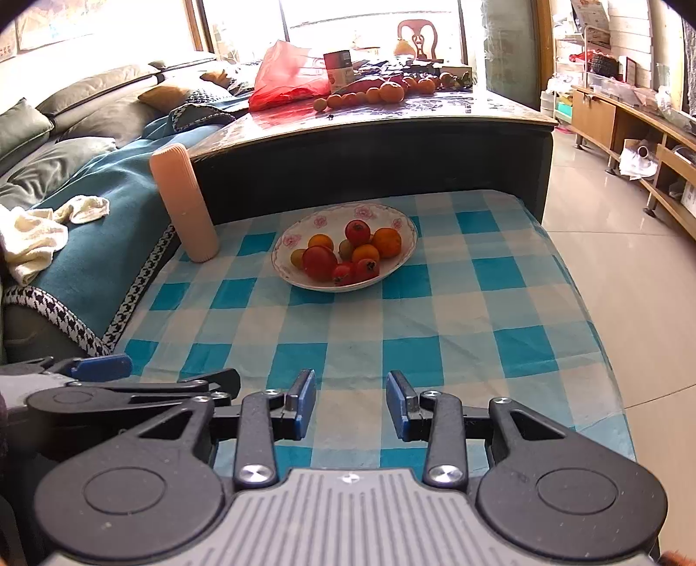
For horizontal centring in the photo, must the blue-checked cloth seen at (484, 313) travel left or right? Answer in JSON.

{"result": "left"}

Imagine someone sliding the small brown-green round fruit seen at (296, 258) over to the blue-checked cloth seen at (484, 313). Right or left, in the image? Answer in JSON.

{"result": "right"}

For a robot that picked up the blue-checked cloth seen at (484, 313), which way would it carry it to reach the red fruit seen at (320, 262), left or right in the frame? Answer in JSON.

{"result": "left"}

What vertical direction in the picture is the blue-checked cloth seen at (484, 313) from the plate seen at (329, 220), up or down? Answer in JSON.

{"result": "down"}

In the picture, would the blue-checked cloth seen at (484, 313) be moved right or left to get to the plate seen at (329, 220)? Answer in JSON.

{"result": "left"}

